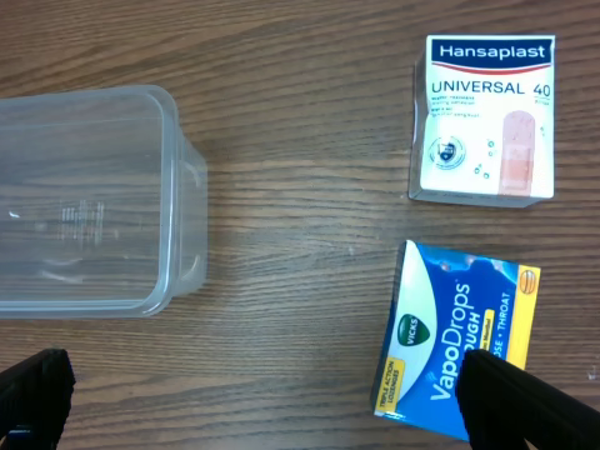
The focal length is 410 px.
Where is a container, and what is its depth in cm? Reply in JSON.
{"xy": [69, 239], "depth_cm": 34.1}
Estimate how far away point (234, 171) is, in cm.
32.2
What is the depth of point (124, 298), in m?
0.324
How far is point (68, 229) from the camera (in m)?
0.342
